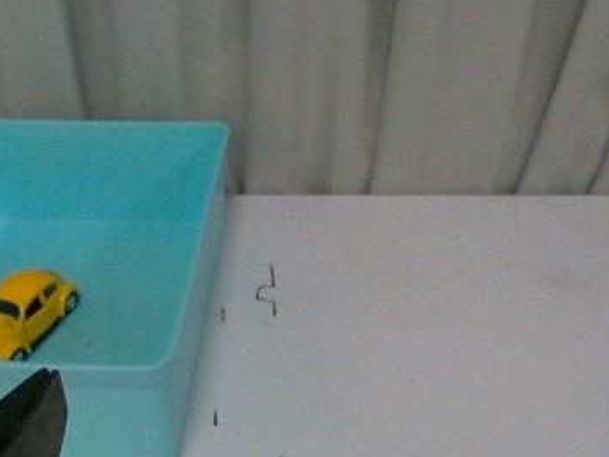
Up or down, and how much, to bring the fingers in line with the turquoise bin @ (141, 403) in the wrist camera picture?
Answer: The up/down move of the end effector in its own frame that lines it up with the turquoise bin @ (141, 403) is 6.8 inches down.
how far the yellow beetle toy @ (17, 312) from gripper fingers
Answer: The distance from the fingertips to the yellow beetle toy @ (17, 312) is 15.3 inches.
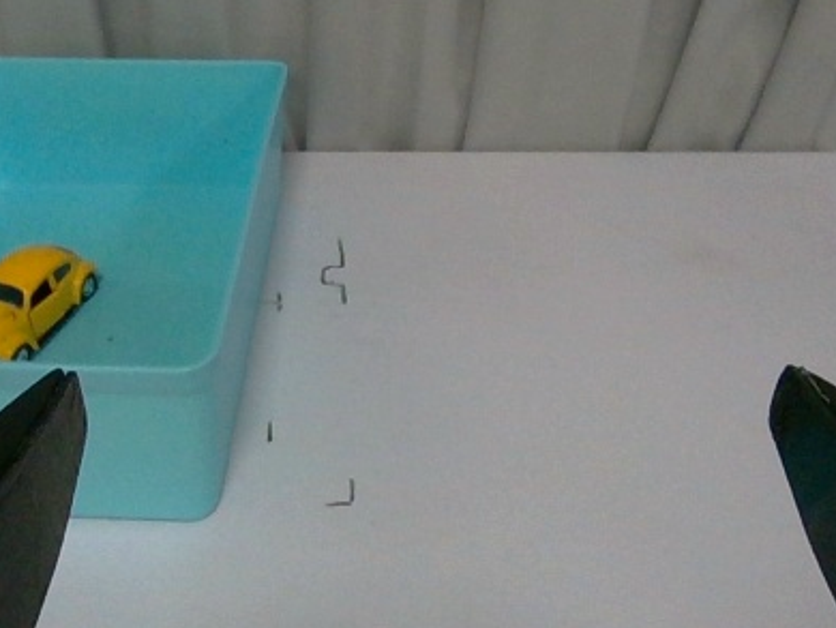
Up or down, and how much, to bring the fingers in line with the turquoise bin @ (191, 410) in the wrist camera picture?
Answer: The up/down move of the end effector in its own frame that lines it up with the turquoise bin @ (191, 410) is 6.7 inches down.
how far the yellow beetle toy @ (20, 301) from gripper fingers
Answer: The distance from the fingertips to the yellow beetle toy @ (20, 301) is 15.2 inches.
